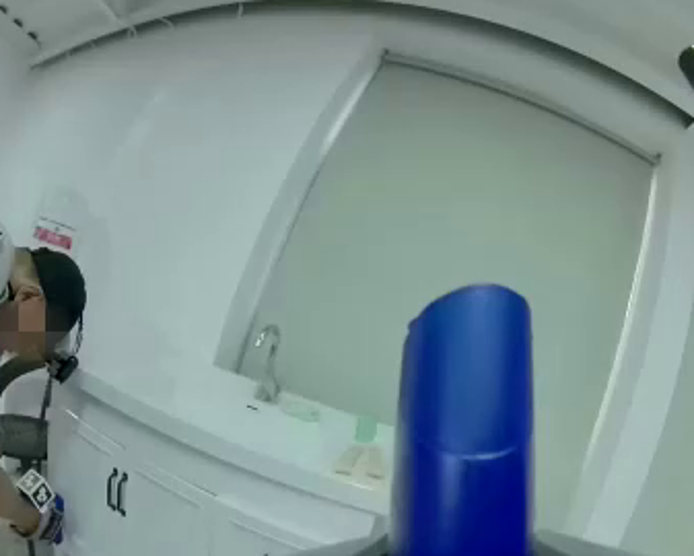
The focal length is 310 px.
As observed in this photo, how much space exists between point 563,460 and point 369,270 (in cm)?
116.7

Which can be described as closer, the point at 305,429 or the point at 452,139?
the point at 305,429

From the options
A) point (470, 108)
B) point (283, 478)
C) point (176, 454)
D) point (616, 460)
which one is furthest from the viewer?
point (470, 108)

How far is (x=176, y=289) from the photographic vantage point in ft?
4.179

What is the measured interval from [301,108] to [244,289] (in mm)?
801

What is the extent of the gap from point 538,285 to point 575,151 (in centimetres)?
78.7

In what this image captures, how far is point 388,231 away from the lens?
1.356 meters

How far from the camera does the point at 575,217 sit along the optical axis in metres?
1.226

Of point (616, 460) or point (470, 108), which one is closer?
point (616, 460)

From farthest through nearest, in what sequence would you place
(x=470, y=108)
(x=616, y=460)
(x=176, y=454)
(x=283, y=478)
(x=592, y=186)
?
1. (x=470, y=108)
2. (x=592, y=186)
3. (x=616, y=460)
4. (x=176, y=454)
5. (x=283, y=478)

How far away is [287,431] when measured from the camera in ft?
2.835

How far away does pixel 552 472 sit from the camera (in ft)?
3.004

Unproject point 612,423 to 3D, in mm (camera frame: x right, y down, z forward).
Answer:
(1058, 537, 852)

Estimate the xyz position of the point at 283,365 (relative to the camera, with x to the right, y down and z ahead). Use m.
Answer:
(-0.268, 0.341, 1.272)

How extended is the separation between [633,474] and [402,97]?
204.6cm

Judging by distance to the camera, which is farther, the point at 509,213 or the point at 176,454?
the point at 509,213

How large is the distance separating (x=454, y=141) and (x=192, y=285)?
126.9 cm

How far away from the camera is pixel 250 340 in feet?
4.389

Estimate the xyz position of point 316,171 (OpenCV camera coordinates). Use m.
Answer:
(-0.148, -0.479, 1.504)

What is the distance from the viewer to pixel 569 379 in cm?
102.1

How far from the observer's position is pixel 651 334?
0.862m

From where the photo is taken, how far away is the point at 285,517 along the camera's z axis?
0.545 metres

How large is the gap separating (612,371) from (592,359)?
0.407 ft
